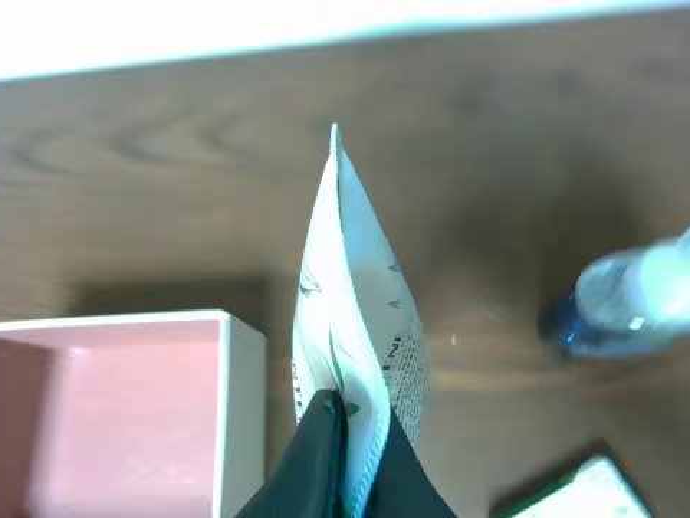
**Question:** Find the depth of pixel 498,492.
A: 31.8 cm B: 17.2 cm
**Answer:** A

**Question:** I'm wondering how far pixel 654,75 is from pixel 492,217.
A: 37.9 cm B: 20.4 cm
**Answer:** B

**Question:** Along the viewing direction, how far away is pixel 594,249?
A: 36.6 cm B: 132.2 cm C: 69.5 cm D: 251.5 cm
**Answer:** A

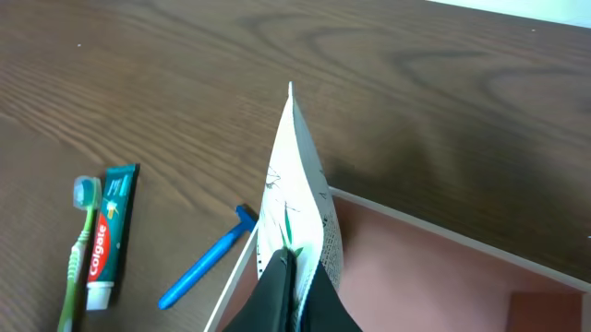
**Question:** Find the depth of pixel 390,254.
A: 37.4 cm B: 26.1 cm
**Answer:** B

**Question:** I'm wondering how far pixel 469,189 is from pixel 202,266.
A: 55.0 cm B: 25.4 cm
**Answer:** B

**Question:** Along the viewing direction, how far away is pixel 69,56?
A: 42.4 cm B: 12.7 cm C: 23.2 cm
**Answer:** A

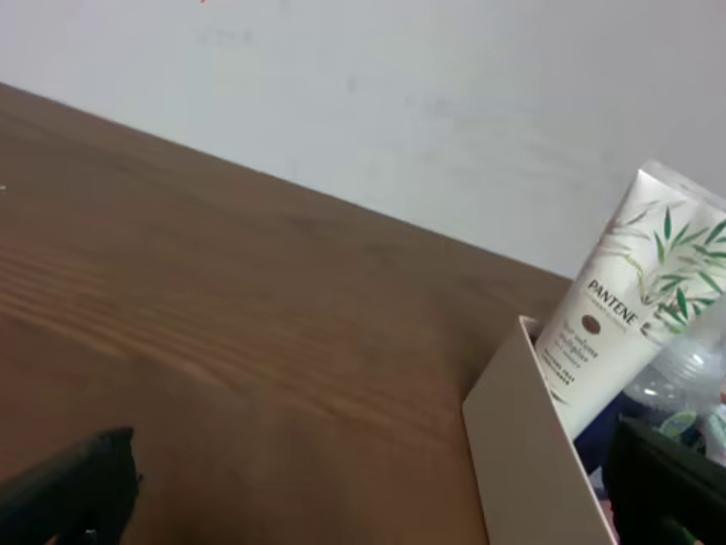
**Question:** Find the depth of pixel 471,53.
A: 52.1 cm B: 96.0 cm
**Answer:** A

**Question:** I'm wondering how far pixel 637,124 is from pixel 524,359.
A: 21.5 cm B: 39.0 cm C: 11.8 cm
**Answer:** B

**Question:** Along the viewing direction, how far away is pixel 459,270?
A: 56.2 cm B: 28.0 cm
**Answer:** A

